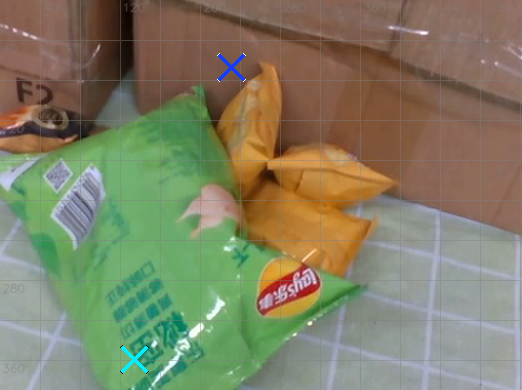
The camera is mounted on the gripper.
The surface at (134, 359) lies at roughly 35.8 cm from the camera.
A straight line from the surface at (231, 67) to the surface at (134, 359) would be 19.7 cm long.
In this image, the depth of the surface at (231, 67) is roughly 48.0 cm.
